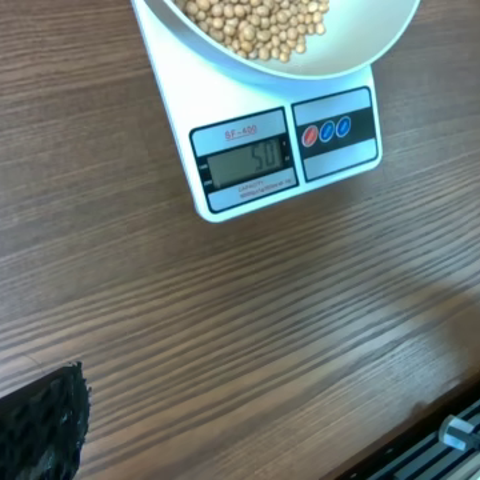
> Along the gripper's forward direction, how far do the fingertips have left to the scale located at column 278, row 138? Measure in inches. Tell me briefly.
Something like 8.7 in.
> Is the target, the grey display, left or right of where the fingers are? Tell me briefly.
Going by the photo, left.
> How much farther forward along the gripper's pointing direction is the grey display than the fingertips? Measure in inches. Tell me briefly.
Approx. 8.2 in.
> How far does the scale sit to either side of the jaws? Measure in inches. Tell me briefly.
0.5 in left to line up with the scale.
